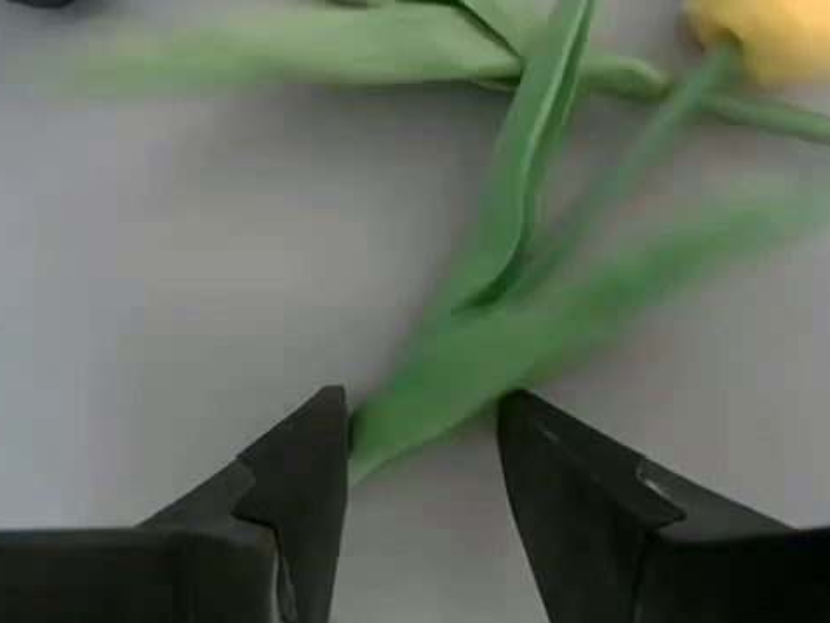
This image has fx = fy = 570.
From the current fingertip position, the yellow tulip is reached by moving 2.5 in right, 2.6 in up and 0.3 in forward.
